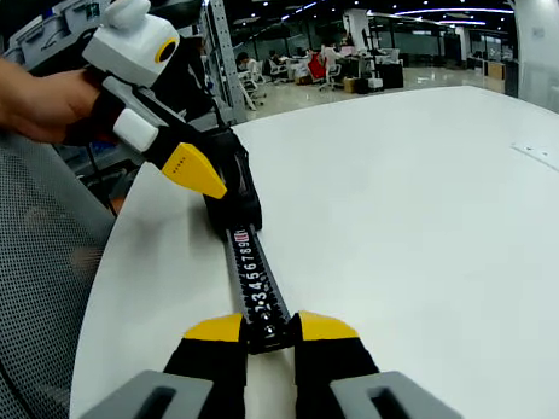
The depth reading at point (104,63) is 148mm.
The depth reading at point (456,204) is 201mm.
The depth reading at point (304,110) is 579mm.
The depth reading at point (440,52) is 4526mm.
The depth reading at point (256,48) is 5221mm.
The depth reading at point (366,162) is 303mm.
